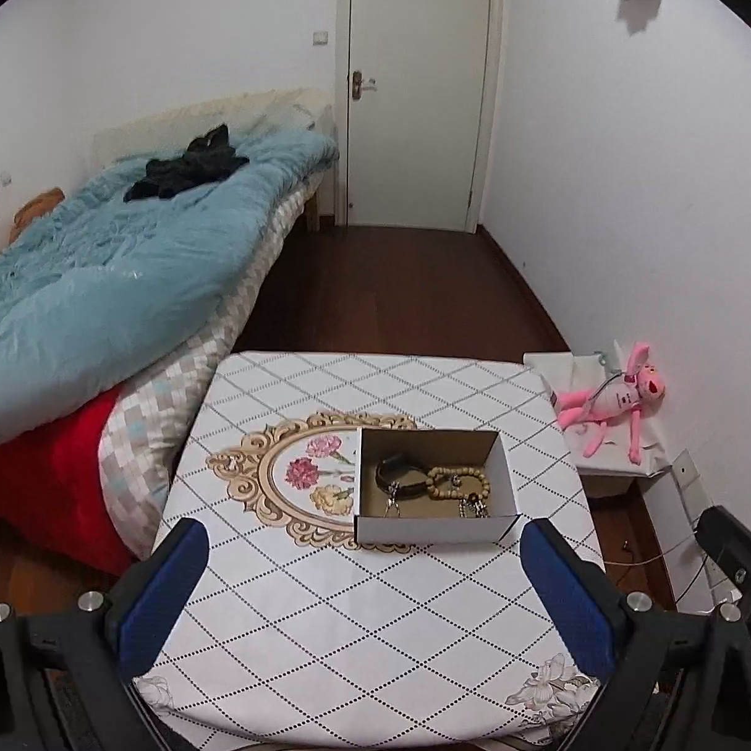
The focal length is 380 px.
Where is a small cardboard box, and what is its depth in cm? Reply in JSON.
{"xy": [425, 520], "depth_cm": 37.3}
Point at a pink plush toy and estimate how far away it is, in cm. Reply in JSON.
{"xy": [614, 398], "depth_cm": 85.0}
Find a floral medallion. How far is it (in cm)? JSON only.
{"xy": [291, 473], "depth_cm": 48.3}
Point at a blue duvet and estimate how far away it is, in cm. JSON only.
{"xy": [106, 284], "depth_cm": 49.0}
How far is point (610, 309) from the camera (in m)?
1.00
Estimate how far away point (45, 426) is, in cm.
42.5
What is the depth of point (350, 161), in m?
1.93
